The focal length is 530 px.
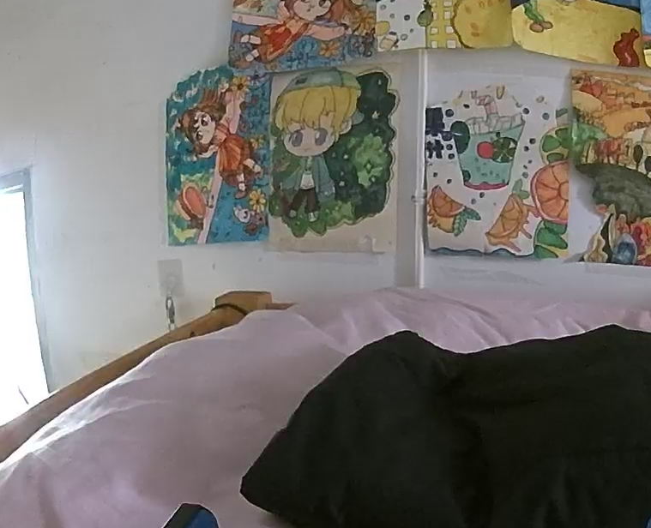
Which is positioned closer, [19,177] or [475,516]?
[475,516]

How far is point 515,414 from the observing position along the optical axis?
30.0 centimetres

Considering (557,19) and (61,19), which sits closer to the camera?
(557,19)

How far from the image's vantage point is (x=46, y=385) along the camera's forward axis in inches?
49.93

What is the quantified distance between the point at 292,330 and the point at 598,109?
0.66 metres

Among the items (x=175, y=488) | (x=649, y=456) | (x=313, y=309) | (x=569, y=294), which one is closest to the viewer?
(x=649, y=456)

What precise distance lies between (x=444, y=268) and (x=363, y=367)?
585 mm

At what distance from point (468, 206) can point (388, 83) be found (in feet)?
0.89

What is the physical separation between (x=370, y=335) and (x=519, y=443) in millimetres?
399

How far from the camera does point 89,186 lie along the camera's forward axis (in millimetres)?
1137

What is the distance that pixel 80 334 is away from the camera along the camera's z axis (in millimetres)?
1204

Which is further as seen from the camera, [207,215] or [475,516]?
[207,215]

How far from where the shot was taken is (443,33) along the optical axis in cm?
86.1

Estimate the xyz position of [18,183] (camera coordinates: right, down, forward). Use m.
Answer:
(-0.812, -0.241, 1.203)

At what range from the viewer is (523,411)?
0.30 m

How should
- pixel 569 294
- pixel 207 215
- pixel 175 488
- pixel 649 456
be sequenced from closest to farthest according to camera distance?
pixel 649 456 → pixel 175 488 → pixel 569 294 → pixel 207 215

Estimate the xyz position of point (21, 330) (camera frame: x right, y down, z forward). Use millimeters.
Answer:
(-838, 137, 1255)

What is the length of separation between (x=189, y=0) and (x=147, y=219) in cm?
48.4

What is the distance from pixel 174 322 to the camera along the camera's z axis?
43.77 inches

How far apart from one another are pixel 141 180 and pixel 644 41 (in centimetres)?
103.4

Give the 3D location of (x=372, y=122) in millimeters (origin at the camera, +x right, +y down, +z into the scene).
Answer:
(78, -261, 936)

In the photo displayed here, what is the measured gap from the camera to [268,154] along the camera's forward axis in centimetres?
99.8

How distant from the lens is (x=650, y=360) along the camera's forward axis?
0.33 meters
